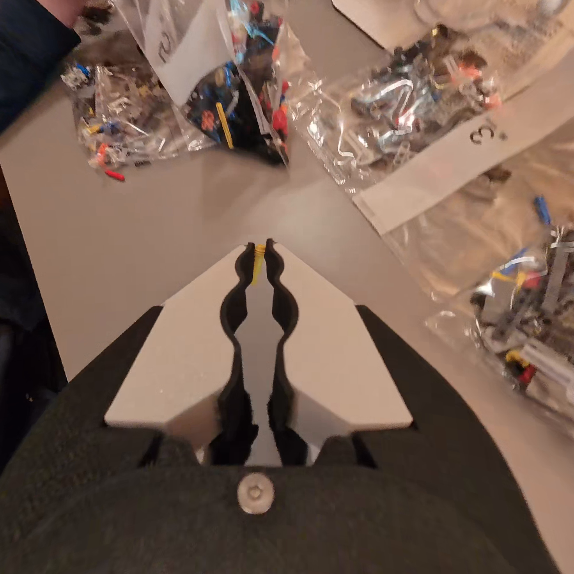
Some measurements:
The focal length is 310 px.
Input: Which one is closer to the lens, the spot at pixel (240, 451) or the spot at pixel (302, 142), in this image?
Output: The spot at pixel (240, 451), I think.
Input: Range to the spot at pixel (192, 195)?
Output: I'd estimate 0.29 metres.
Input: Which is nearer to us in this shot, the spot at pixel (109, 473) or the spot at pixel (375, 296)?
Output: The spot at pixel (109, 473) is closer to the camera.
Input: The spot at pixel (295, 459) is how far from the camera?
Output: Looks like 0.22 metres.
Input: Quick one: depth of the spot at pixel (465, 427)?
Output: Maybe 0.07 metres.
